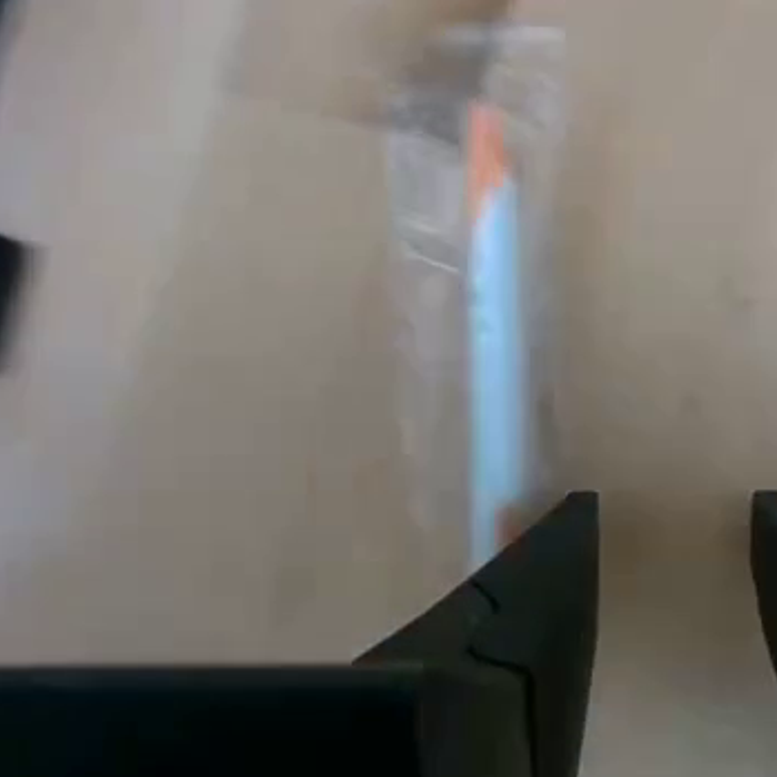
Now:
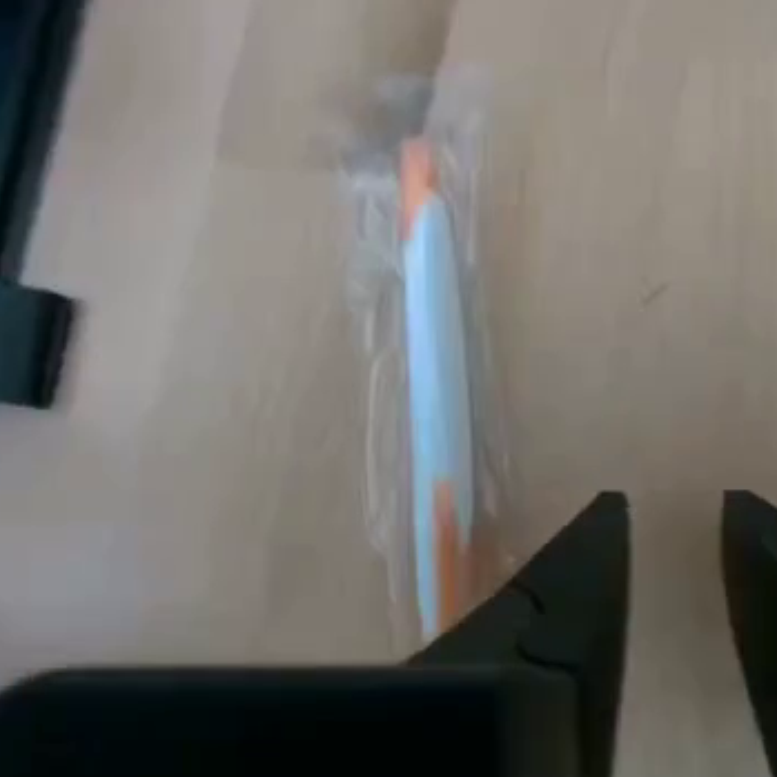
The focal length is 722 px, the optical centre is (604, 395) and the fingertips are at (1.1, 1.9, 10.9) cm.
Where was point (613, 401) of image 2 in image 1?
[681, 407]
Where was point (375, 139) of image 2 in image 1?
[428, 94]
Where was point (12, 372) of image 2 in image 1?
out of view
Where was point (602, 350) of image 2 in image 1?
[672, 353]
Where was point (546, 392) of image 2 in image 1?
[607, 393]
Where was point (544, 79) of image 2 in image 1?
[624, 50]
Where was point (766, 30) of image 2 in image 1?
out of view
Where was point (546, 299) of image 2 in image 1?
[614, 293]
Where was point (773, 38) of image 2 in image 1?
out of view
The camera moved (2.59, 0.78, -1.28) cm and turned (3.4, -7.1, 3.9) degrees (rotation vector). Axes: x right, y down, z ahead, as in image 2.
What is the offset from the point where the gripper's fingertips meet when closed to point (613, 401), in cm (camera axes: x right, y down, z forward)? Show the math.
Match in image 1: (681, 407)
Lens distortion: small
Without the rotation = (681, 407) rotated by (-3.4, 7.1, -3.9) degrees = (776, 442)
Disparity in x = 776 - 613 = 163 px
Pixels from centre = 776 - 604 = 172 px
Depth = (focal length * move right - pixels from centre * move ahead) / disparity = (722 * 2.59 - 172 * (-1.28)) / 163 = (1869.98 - (-220.16)) / 163 = 2090.14 / 163 = 12.8 cm
Right of the camera = (x - centre x) * depth / focal length = (613 - 604) * 12.8 / 722 = 0.2 cm
Down from the camera = (y - centre y) * depth / focal length = (401 - 395) * 12.8 / 722 = 0.1 cm
From the fingertips = (right, down, depth) - fingertips = (0.2, 0.1, 12.8) - (1.1, 1.9, 10.9) = (-0.9, -1.8, 1.9) cm
Between the fingers? no
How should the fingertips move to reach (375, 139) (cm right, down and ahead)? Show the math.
Match in image 1: (428, 94)
Lens distortion: small
Without the rotation = (428, 94) rotated by (-3.4, 7.1, -3.9) degrees = (506, 158)
Disparity in x = 506 - 375 = 131 px
Pixels from centre = 506 - 604 = -98 px
Depth = (focal length * move right - pixels from centre * move ahead) / disparity = (722 * 2.59 - (-98) * (-1.28)) / 131 = (1869.98 - 125.44) / 131 = 1744.54 / 131 = 13.3 cm
Right of the camera = (x - centre x) * depth / focal length = (375 - 604) * 13.3 / 722 = -4.2 cm
Down from the camera = (y - centre y) * depth / focal length = (139 - 395) * 13.3 / 722 = -4.7 cm
From the fingertips = (right, down, depth) - fingertips = (-4.2, -4.7, 13.3) - (1.1, 1.9, 10.9) = (-5.3, -6.6, 2.4) cm
Between the fingers? no
